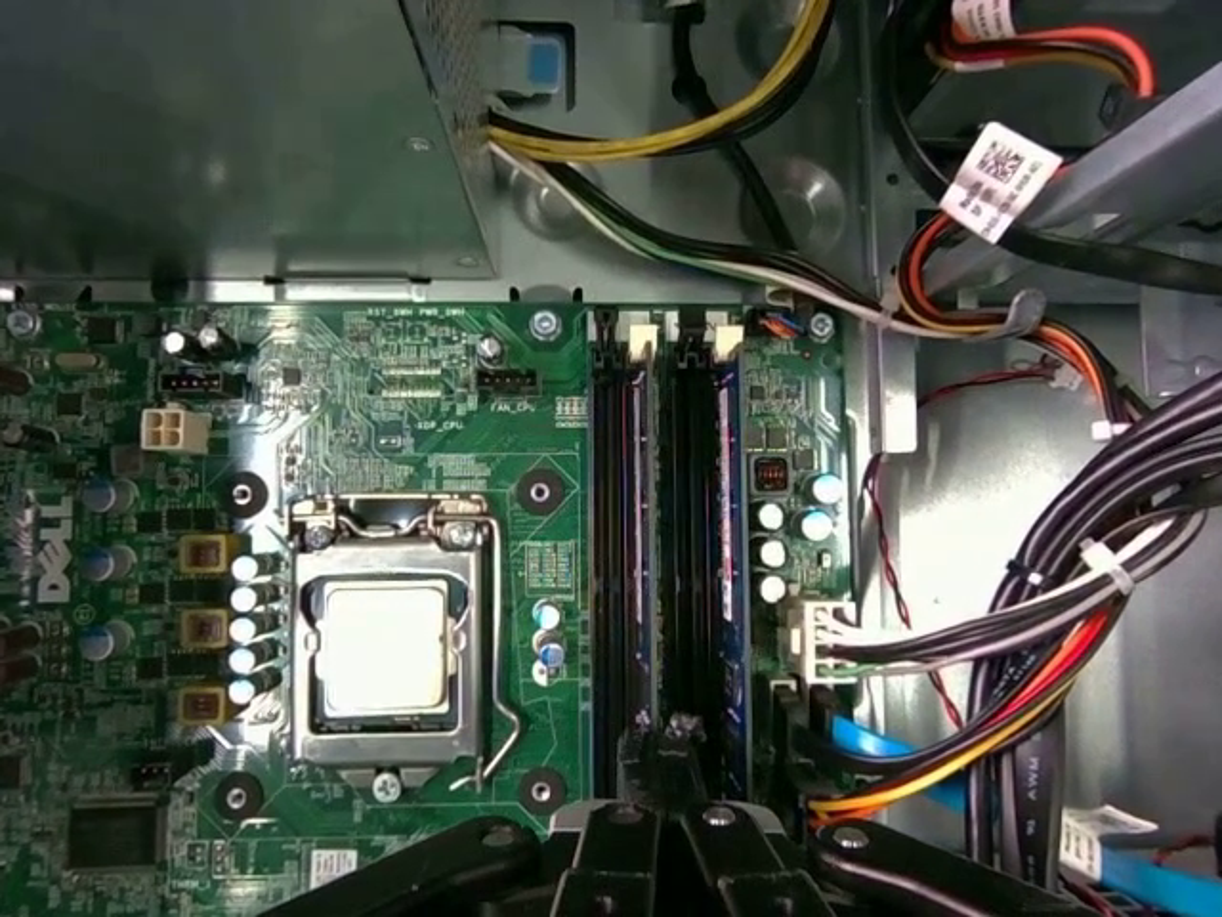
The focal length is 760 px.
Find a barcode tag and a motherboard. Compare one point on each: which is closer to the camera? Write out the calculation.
Barcode tag: at (999, 178), depth ≈ 12.8 cm
Motherboard: at (514, 438), depth ≈ 19.6 cm
Comparison: 12.8 < 19.6
Closer: barcode tag
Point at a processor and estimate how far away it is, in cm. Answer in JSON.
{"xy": [382, 650], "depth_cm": 18.5}
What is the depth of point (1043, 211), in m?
0.13
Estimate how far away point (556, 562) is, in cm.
19.4
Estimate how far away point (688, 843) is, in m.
0.10
